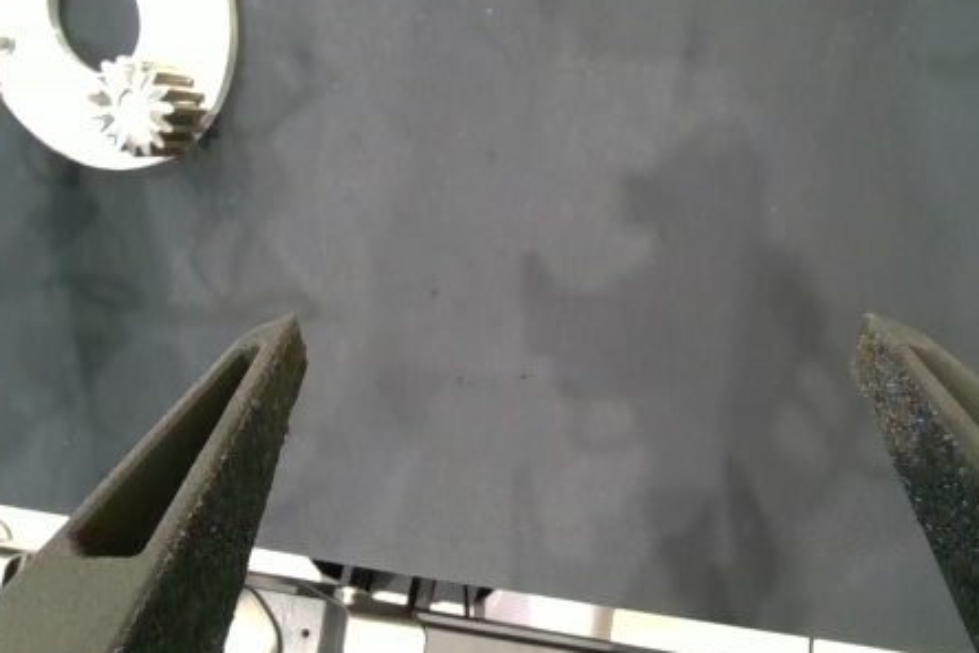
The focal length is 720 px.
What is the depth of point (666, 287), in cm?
31.8
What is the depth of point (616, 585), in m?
0.366
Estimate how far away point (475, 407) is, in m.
0.354
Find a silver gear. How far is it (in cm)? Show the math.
Position in the image: (153, 115)
Opposite edges: (98, 106), (203, 106)
Span in the image = 203 − 98 = 105 px
Physical span ≈ 4.5 cm
Distance = focal length × physical span ÷ span in the image = 720 × 4.5 ÷ 105 = 30.9 cm
